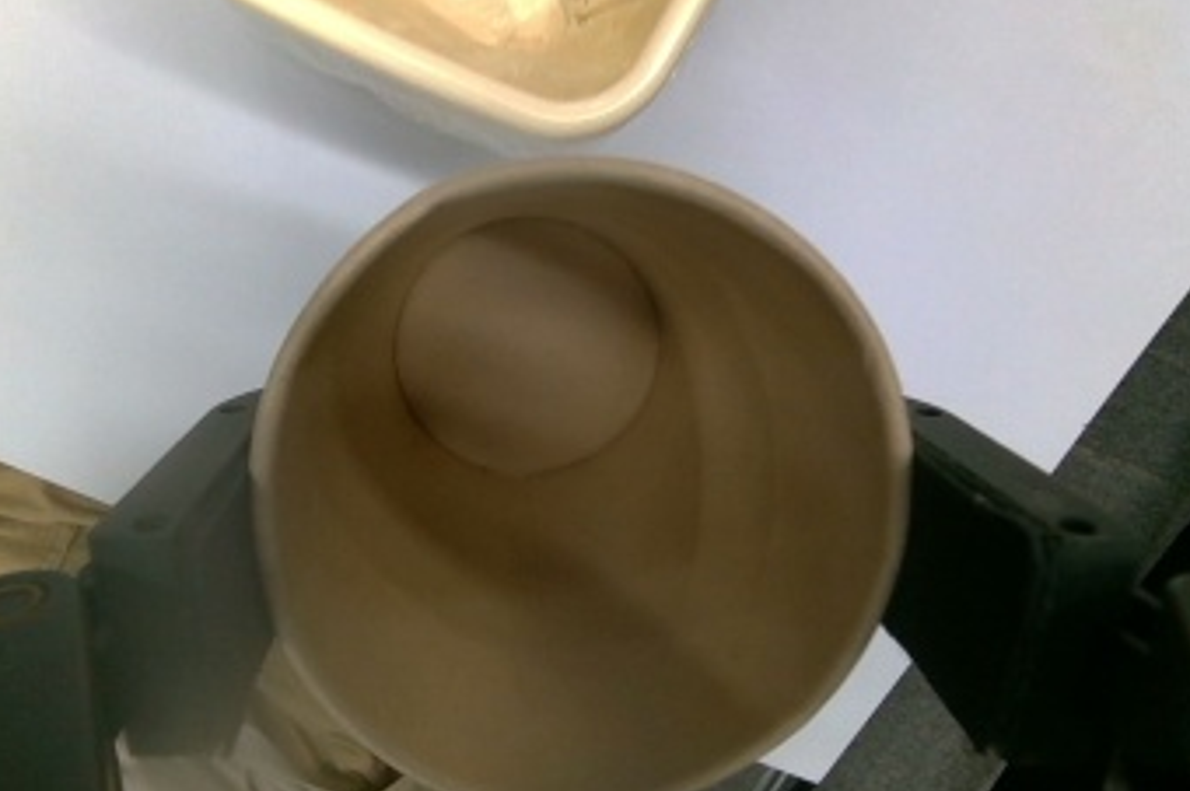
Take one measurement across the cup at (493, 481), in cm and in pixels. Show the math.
Actual size ≈ 6.2 cm
Opposite edges: (257, 481), (908, 481)
Size in the image = 908 − 257 = 651 px
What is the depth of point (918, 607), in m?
0.077
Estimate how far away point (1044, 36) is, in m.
0.321
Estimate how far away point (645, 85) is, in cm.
17.7
